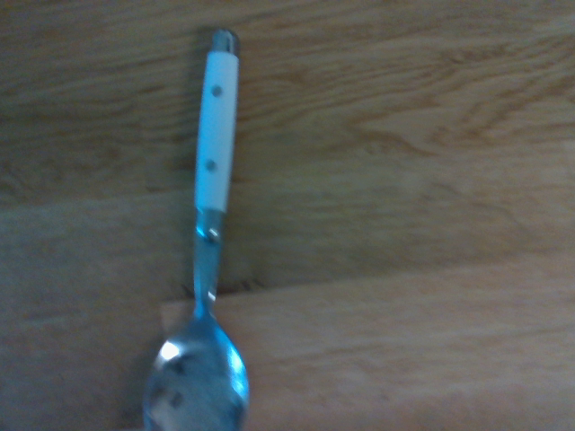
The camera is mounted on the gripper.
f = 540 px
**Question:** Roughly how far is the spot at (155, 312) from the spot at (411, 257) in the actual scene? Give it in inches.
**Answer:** 5 in

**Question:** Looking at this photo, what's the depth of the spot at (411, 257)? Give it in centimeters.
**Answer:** 26 cm

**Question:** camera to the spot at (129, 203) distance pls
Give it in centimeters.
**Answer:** 26 cm

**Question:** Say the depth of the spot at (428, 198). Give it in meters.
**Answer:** 0.26 m

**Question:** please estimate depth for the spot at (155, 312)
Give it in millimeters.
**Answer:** 259 mm

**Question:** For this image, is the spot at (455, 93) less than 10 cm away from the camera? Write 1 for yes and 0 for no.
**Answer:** 0

